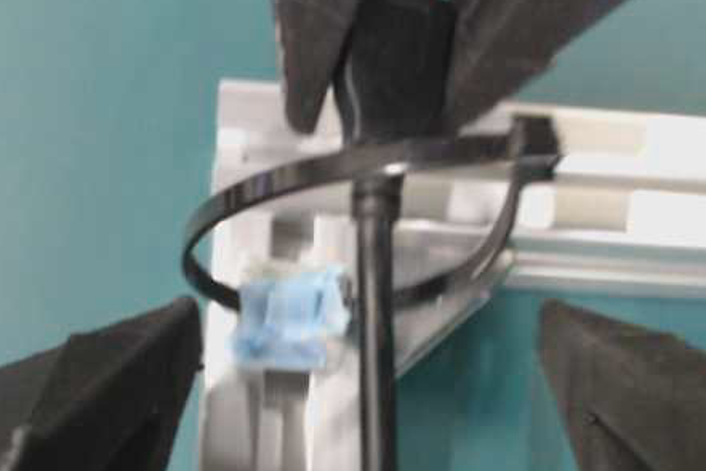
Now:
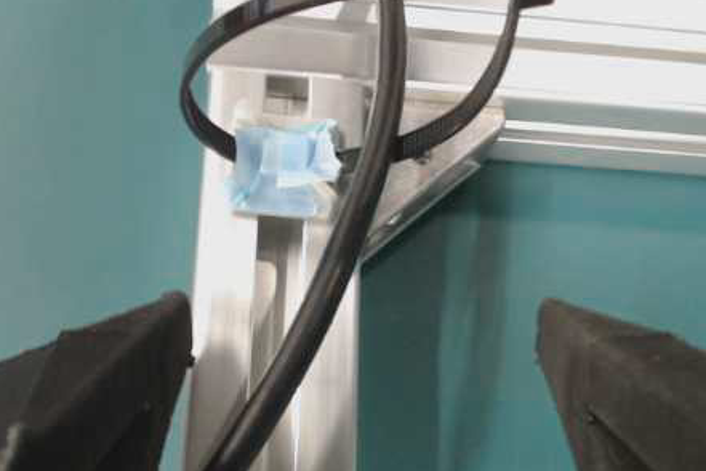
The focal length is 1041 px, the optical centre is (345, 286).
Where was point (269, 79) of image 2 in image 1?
[275, 224]
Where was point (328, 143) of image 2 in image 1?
[336, 292]
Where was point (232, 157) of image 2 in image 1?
[237, 310]
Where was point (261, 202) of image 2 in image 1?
[267, 355]
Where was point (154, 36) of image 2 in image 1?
[158, 168]
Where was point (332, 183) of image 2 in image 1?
[340, 335]
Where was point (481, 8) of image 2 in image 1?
hidden
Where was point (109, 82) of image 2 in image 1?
[113, 217]
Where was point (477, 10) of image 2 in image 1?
hidden
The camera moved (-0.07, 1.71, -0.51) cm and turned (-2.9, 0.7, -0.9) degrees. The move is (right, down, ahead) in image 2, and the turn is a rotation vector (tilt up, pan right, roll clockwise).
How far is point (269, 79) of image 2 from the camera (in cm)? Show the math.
Same point in image 1: (275, 224)
Lens distortion: small
With the camera's turn undone = (275, 224) rotated by (2.9, -0.7, 0.9) degrees = (263, 170)
Shift in y = 170 - 79 = 91 px
Pixels from centre = 170 - 286 = -116 px
Depth = (focal length · move down - pixels from centre · move ahead) / shift = (1041 · 1.71 - (-116) · (-0.51)) / 91 = (1780.11 - 59.16) / 91 = 1720.95 / 91 = 18.9 cm
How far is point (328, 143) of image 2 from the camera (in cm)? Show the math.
Same point in image 1: (336, 292)
Lens distortion: small
With the camera's turn undone = (336, 292) rotated by (2.9, -0.7, 0.9) degrees = (324, 239)
Shift in y = 239 - 143 = 96 px
Pixels from centre = 239 - 286 = -47 px
Depth = (focal length · move down - pixels from centre · move ahead) / shift = (1041 · 1.71 - (-47) · (-0.51)) / 96 = (1780.11 - 23.97) / 96 = 1756.14 / 96 = 18.3 cm
